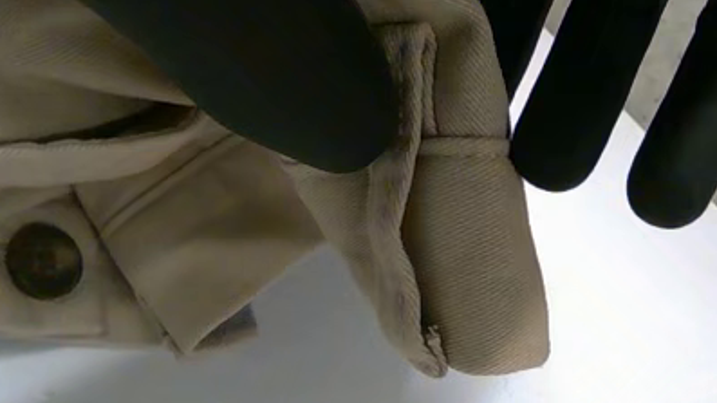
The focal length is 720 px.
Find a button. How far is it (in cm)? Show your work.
Position in the image: (42, 259)
Edge pixels: (26, 225), (60, 295)
Size in the image = √((60 − 26)² + (295 − 225)²) = 78 px
Real size ≈ 1.8 cm
Depth = focal length × real size / size in the image = 720 × 1.8 / 78 = 16.6 cm
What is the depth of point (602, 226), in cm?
40.9
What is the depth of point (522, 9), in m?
0.137
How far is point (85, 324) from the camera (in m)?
0.175
